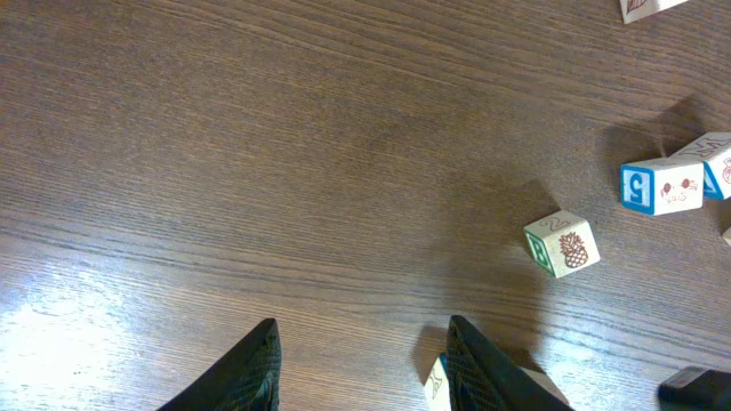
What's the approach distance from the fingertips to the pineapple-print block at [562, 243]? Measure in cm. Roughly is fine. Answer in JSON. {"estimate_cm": 13}
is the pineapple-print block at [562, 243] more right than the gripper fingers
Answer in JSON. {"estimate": true}
